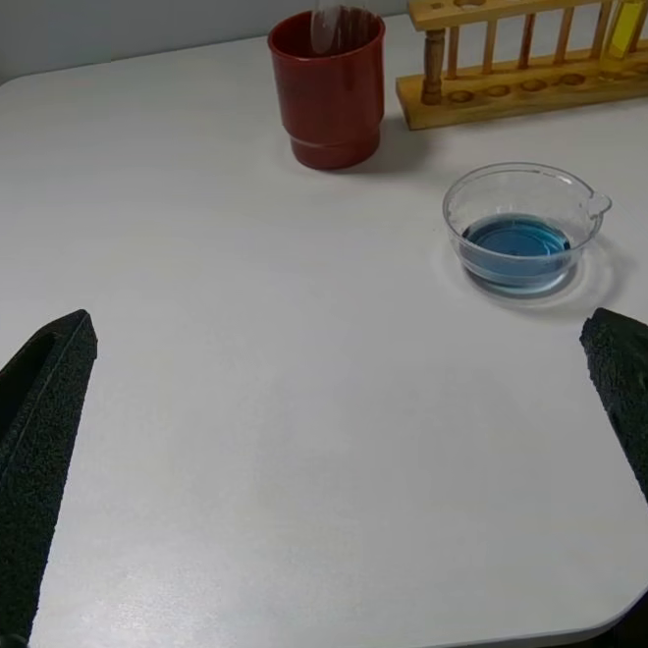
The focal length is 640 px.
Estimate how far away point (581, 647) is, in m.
0.255
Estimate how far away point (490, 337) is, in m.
0.356
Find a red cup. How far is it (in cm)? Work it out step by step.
Position in the image: (327, 84)
Edges: (277, 90), (383, 91)
Size in pixels = √((383 - 277)² + (91 - 90)²) = 106 px
True size ≈ 7.5 cm
Depth = focal length · true size / size in pixels = 640 · 7.5 / 106 = 45.3 cm
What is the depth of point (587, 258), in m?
0.382
